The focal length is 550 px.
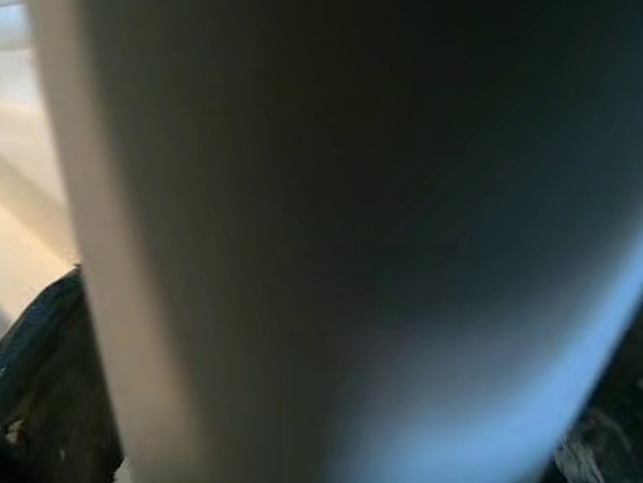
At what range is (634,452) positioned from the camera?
67mm

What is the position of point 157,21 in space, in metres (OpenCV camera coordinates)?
(-0.015, -0.020, 0.049)

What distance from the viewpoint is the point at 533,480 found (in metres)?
0.070

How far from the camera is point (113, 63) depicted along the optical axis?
5.3cm

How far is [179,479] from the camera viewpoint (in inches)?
2.57

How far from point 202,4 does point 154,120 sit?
1.2 cm

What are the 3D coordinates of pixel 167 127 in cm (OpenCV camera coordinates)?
(-1.5, -1.1, 5.3)

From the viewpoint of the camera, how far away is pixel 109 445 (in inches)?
2.72

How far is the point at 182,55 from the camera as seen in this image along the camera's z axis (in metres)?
0.049

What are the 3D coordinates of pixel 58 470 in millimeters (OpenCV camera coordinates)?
(-30, 26, 62)

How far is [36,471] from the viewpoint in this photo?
0.059 meters

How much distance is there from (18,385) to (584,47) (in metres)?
0.065

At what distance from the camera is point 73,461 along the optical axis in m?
0.064

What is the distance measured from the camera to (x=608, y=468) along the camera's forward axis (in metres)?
0.069
